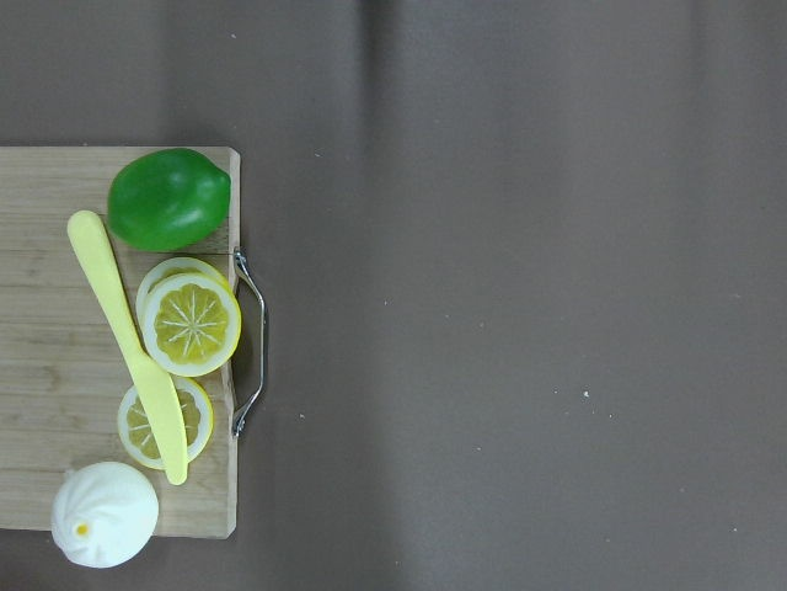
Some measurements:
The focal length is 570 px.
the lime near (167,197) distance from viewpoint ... 30.0 cm
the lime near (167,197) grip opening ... 6.3 cm
